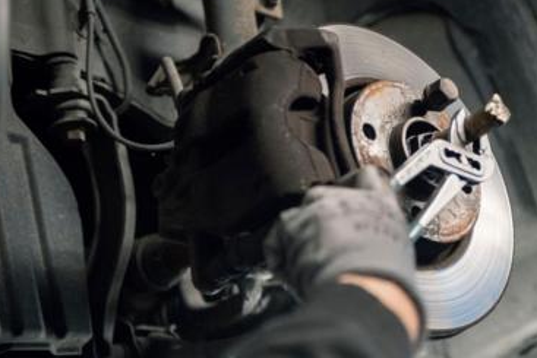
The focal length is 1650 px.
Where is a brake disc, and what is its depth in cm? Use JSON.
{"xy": [489, 206], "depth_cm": 154.1}
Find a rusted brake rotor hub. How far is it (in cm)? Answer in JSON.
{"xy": [398, 141], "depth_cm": 141.9}
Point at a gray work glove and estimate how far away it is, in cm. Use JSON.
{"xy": [344, 237], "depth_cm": 116.3}
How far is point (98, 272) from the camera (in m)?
1.643
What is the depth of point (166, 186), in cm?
143.0
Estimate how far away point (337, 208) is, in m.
1.192
